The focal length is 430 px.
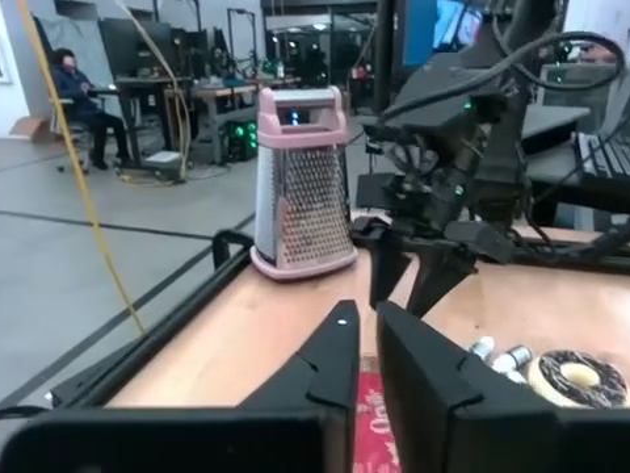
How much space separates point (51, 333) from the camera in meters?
1.93

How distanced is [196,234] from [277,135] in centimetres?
257.3

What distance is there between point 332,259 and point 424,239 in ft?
0.81

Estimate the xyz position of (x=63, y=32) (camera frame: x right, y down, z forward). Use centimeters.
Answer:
(-276.3, -224.5, 472.2)

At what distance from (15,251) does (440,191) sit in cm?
311.2

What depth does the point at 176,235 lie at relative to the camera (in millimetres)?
2967

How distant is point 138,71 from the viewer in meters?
4.17

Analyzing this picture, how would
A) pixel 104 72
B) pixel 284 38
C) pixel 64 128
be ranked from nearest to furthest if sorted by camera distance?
1. pixel 64 128
2. pixel 104 72
3. pixel 284 38

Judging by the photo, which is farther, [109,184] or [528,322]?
[109,184]

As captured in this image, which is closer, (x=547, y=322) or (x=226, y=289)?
(x=547, y=322)

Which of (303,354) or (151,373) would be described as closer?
(303,354)

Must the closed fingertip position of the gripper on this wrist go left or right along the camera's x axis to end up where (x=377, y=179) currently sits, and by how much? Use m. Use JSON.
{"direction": "right", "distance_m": 0.046}

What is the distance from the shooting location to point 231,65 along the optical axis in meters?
5.03

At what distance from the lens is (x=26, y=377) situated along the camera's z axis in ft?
5.42

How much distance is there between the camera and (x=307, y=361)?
0.07 metres

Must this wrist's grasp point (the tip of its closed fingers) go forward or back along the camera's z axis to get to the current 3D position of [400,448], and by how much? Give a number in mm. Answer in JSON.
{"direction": "back", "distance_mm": 26}

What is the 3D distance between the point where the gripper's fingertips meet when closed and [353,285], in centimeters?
48.9

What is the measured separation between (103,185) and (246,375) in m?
4.24

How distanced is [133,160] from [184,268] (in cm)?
239.1

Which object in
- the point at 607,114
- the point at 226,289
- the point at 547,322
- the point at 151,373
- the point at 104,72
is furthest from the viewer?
the point at 104,72

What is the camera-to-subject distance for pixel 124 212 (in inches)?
134.55

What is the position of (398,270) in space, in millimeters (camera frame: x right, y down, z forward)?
(89, 36, 451)

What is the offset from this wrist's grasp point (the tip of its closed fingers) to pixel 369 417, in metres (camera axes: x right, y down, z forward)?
(0.033, 0.129, 0.240)

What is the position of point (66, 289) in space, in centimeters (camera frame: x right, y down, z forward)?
(-132.8, 28.5, 228.6)

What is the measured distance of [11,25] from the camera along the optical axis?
203.04 inches

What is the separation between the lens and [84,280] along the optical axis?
2.38 meters

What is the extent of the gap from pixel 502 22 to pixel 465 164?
0.614 ft
